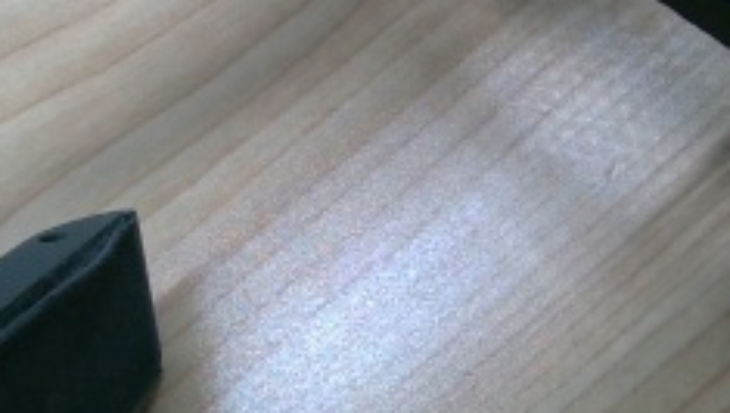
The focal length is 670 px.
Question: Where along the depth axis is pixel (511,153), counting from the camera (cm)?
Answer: 13.9

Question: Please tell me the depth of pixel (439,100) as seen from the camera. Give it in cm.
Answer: 14.6

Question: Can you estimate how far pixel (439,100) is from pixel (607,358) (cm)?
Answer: 6.4

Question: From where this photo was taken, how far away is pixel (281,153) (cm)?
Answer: 14.4

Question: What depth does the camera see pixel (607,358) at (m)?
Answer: 0.120

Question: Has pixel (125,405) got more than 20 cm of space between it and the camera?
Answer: Nope.

